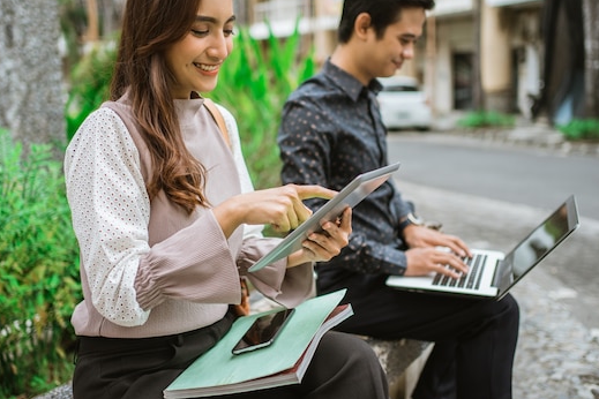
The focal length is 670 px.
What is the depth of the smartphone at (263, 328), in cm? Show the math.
Edge pixels: (232, 354), (294, 309)
Real span across the view ≈ 18.3 cm
Apparent span = √((294 - 232)² + (354 - 309)²) = 77 px
Depth = focal length × real span / apparent span = 670 × 18.3 / 77 = 159.2 cm
